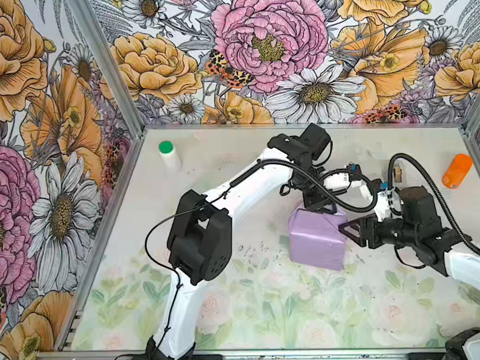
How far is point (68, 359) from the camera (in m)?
0.784
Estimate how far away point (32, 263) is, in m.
0.767
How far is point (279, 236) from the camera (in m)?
0.964
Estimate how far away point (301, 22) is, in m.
1.000
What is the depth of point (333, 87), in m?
1.165
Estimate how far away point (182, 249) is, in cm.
55.8
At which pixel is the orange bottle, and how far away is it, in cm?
(458, 168), 105.5 cm
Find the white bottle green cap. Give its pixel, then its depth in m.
(168, 154), 1.055 m
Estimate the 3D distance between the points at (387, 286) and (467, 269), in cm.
33.1
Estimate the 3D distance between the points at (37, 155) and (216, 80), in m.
0.544
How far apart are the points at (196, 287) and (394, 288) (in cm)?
52.9
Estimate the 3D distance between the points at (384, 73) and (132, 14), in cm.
76.6
